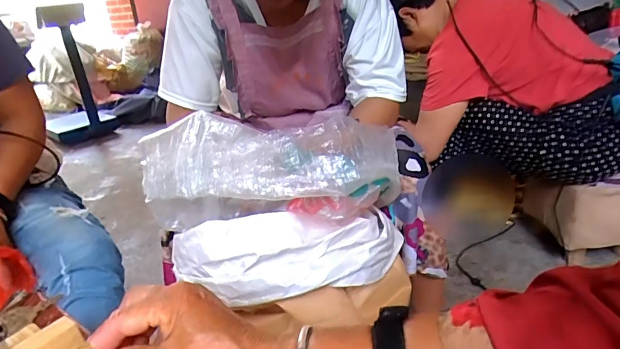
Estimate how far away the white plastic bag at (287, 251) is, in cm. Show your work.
Endpoints: (174, 271), (404, 238)
True size ~ 32.4 cm
Size in pixels = sqrt((404 - 174)**2 + (271 - 238)**2) = 232 px
Focal length ~ 410 px
Depth = focal length * true size / size in pixels = 410 * 32.4 / 232 = 57.3 cm
